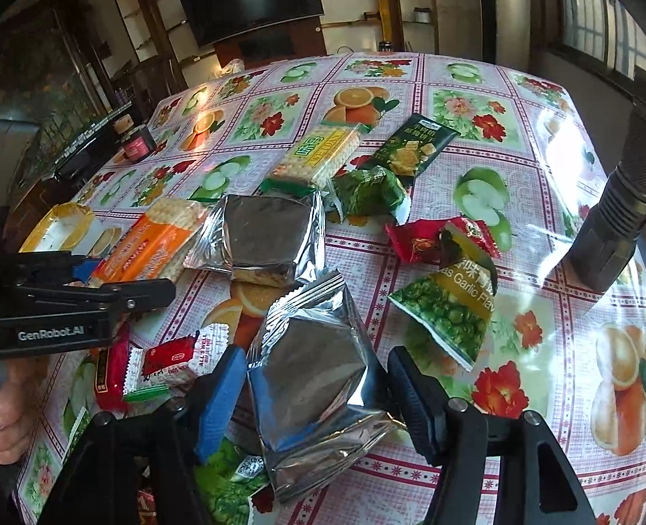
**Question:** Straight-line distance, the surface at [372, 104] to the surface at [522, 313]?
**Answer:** ~0.249 m

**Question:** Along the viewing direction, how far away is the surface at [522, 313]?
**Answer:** ~0.126 m

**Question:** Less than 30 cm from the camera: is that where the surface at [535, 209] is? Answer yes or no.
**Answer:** yes

